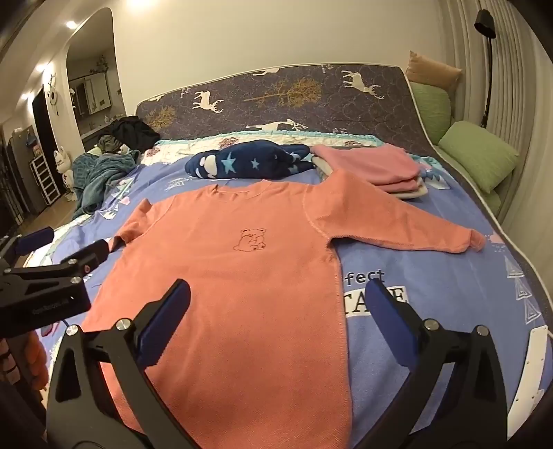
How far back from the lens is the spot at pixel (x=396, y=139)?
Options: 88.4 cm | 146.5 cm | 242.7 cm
88.4 cm
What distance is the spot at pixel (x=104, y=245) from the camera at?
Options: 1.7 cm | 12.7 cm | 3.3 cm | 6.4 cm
12.7 cm
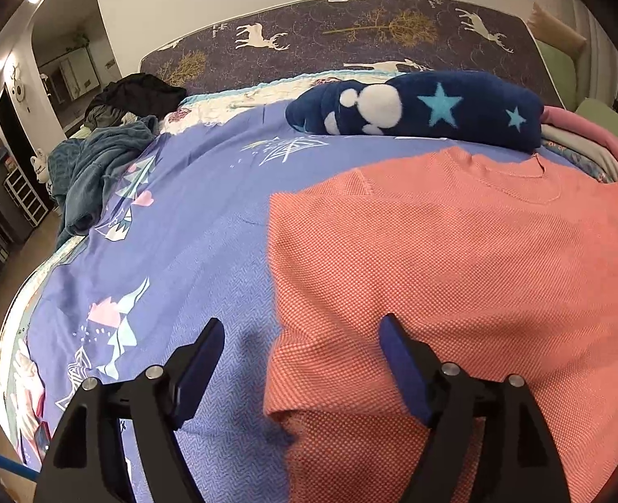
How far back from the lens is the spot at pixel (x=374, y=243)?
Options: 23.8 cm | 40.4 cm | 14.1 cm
14.1 cm
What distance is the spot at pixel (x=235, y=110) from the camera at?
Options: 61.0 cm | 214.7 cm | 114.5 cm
61.0 cm
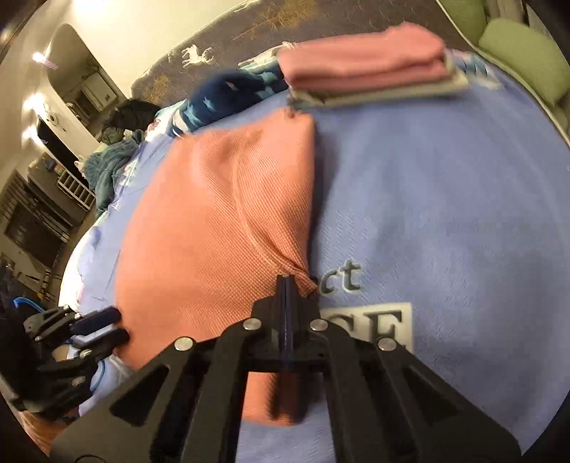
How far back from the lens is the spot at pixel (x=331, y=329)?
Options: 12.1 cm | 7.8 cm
7.8 cm
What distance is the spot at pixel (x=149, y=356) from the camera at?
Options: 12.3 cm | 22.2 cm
12.3 cm
